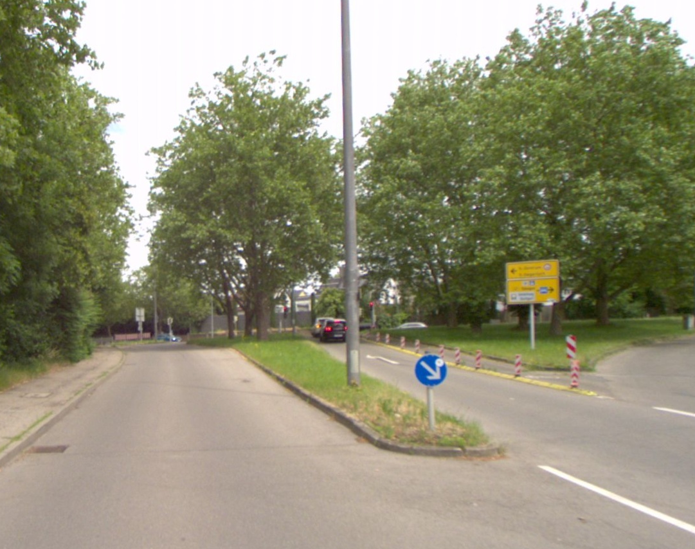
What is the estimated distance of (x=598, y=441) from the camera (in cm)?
974

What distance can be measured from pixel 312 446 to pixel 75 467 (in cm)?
324

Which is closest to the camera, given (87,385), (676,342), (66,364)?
(87,385)

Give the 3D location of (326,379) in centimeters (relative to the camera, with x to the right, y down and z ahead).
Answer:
(-61, 249, 1427)

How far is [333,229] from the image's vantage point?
44.3 m

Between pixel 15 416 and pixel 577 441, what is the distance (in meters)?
8.84

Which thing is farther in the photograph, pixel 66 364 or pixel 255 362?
pixel 255 362

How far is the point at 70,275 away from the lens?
17596 millimetres

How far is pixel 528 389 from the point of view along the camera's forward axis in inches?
673

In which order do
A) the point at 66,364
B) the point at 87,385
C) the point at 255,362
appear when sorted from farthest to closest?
1. the point at 255,362
2. the point at 66,364
3. the point at 87,385

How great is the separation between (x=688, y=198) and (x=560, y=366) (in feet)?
51.6

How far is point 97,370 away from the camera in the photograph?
1920cm

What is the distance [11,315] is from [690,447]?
43.0ft

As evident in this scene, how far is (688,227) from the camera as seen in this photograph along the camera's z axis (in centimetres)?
3472

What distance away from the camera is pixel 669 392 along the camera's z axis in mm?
17556

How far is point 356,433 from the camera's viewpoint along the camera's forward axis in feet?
27.5

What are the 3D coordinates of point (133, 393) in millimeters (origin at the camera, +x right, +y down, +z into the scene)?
(-5298, 2890, 13633)

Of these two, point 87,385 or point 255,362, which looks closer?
point 87,385

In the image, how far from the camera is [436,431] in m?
8.23

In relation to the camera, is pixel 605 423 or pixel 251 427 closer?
pixel 251 427

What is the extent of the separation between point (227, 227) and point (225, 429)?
2551cm

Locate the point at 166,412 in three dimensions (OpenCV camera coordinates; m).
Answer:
(-3.49, 2.63, 10.72)

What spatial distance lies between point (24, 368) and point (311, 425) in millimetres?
9856
